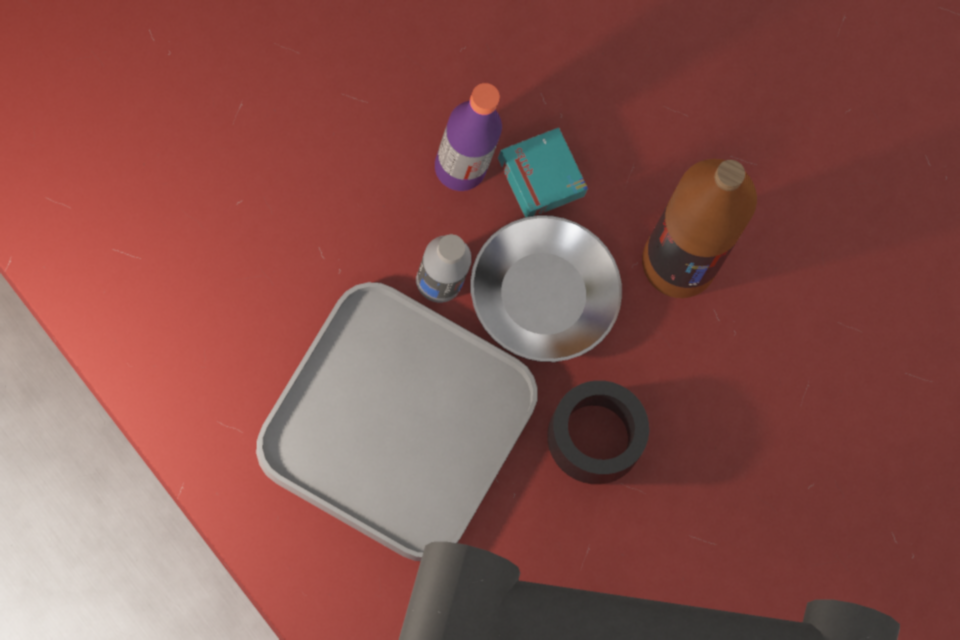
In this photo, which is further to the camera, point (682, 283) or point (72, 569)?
point (72, 569)

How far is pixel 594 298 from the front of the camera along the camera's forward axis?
13.230 ft

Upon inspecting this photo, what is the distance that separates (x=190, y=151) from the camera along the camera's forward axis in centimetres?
403.2

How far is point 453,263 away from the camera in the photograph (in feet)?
12.850

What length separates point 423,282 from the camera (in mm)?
3984

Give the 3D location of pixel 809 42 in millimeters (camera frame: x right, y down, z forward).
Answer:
(389, -328, 4167)

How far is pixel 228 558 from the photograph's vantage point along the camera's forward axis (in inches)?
153.54

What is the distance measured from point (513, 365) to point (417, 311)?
12.5 cm

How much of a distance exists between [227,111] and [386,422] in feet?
1.342

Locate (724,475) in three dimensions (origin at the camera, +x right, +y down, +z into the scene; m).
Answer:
(0.277, 0.176, 3.999)

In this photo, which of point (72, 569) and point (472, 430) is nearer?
point (472, 430)

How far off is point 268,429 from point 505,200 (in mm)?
390

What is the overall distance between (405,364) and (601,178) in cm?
32.5

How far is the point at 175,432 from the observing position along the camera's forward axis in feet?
12.907

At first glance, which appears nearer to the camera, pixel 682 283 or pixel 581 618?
pixel 581 618

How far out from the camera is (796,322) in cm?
406.3

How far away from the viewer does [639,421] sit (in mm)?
3955
